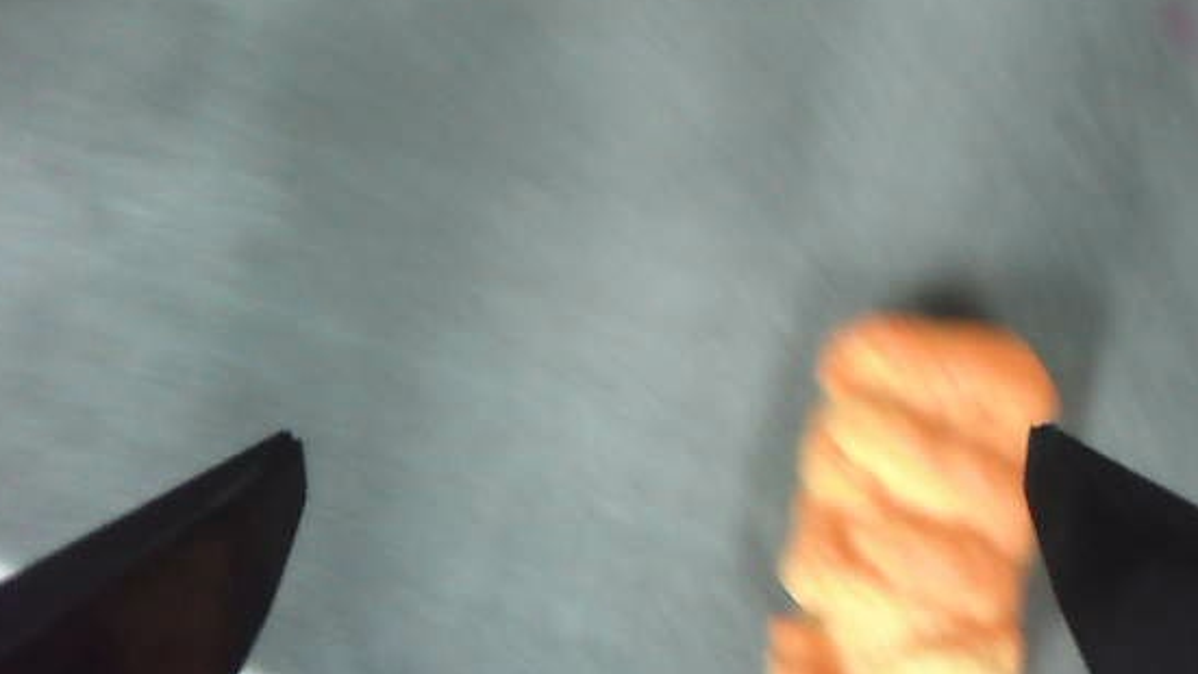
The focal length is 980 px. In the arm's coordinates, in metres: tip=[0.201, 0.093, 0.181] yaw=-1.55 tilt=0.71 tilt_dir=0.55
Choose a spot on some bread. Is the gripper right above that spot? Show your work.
Bread: at (918, 522)
Where the gripper would land: (874, 460)
Offset right in the image ≈ 0.011 m
Offset up in the image ≈ -0.014 m
Image right, in the arm's axes = (cos(yaw), sin(yaw)) = (cos(-1.55), sin(-1.55)) = (0.021, -1.000)
Image up, in the arm's axes = (-sin(yaw), cos(yaw)) = (1.000, 0.021)
Move = offset right · image right + offset up · image up = 0.011 · (0.021, -1.000) + (-0.014) · (1.000, 0.021) = (-0.014, -0.011) m
New position = tip + move = (0.201, 0.093) + (-0.014, -0.011) = (0.187, 0.082) m
Distance to move = √((-0.014)² + (-0.011)²) = 0.018 m
Lined up (within 0.02 m)? 0.018 < 0.02, so yes
